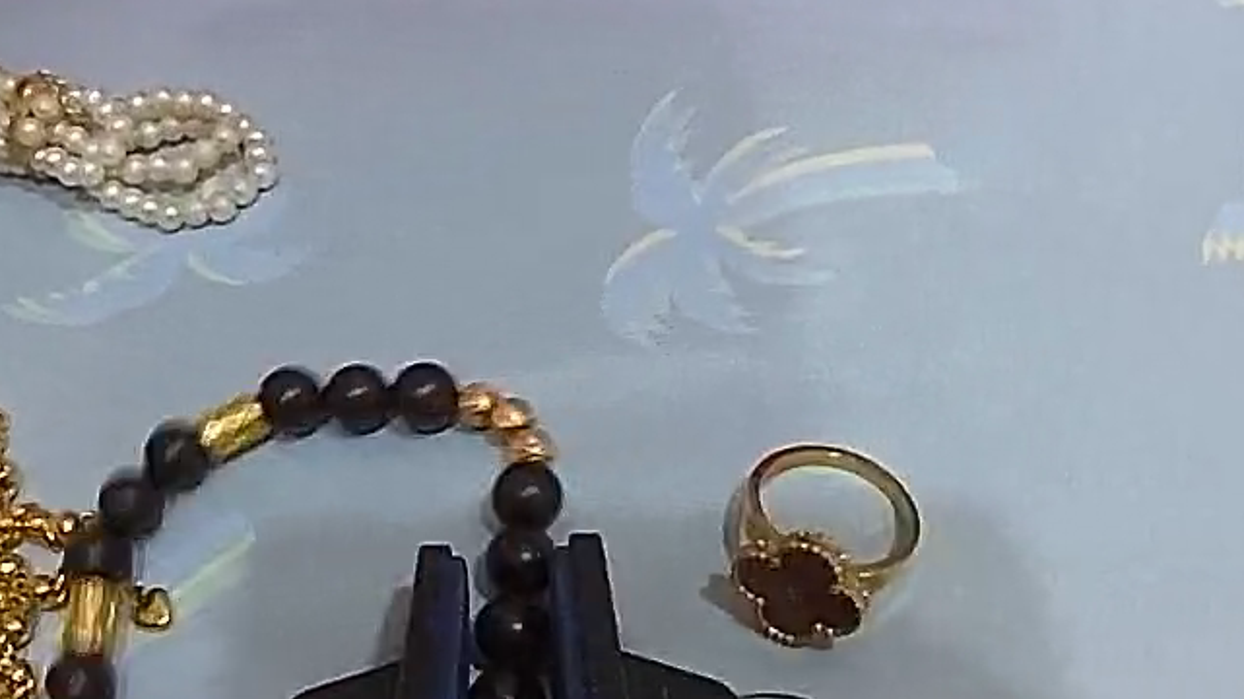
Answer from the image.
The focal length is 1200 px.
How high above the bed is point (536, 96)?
0 millimetres
